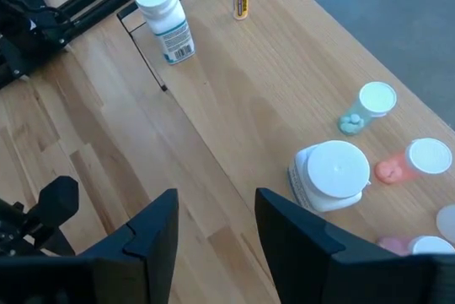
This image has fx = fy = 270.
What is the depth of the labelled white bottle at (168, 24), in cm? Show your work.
True size: about 3.5 cm
Opposite edges: (153, 33), (185, 16)
Apparent size = sqrt((185 - 153)^2 + (33 - 16)^2) = 36 px
Distance = focal length * true size / apparent size = 270 * 3.5 / 36 = 26.2 cm
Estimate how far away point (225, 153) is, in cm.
28.0
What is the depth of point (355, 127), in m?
0.252
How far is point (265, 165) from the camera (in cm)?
26.9
